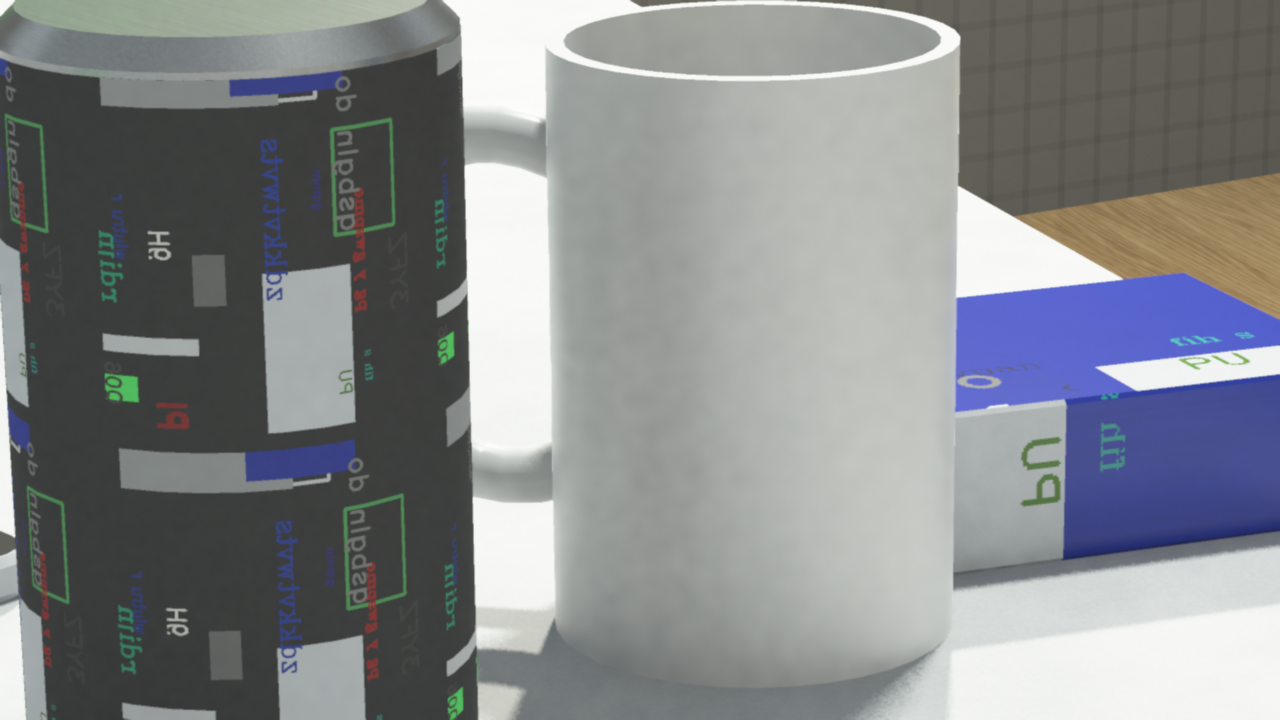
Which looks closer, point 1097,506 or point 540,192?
point 1097,506

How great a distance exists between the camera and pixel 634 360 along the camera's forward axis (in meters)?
0.587

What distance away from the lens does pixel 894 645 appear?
0.603m

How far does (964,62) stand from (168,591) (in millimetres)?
4039

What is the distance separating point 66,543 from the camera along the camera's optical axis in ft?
1.680

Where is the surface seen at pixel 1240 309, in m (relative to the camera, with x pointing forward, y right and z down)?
(0.702, 0.114, -0.010)

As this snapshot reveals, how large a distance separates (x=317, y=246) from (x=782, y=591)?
0.128m

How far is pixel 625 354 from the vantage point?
58.8 centimetres

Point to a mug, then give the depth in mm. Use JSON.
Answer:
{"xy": [744, 337], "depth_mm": 580}

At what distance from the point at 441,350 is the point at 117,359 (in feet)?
0.151

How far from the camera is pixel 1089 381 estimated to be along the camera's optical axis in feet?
2.154

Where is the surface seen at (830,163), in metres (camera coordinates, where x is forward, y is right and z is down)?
(0.574, 0.030, -0.030)

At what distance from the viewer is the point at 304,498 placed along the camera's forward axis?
504 mm

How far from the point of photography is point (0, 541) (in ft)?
2.117

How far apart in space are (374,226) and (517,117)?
112 millimetres

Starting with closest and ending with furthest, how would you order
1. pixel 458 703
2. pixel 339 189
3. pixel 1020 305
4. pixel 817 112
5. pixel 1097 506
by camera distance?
pixel 339 189 → pixel 458 703 → pixel 817 112 → pixel 1097 506 → pixel 1020 305

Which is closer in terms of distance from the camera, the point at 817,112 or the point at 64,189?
the point at 64,189

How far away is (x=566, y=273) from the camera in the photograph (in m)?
0.597
